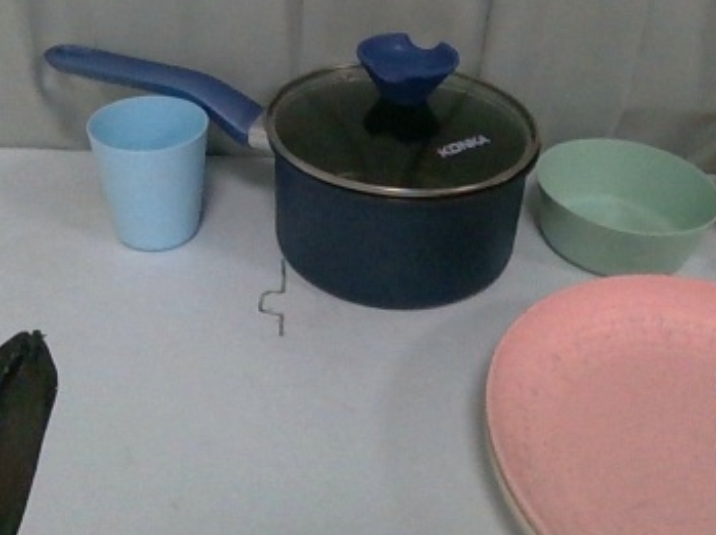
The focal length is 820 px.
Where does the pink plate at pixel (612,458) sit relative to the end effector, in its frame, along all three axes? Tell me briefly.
Should be 145mm to the right, 249mm down and 193mm forward.
